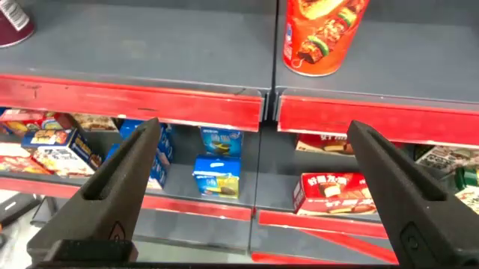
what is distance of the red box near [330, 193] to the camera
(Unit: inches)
roughly 19.1 inches
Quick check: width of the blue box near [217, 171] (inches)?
roughly 3.7 inches
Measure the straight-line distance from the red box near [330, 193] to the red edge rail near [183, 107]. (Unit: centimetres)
roughly 35.8 centimetres
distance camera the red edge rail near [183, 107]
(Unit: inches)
roughly 10.5 inches
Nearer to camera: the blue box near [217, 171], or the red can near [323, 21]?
the red can
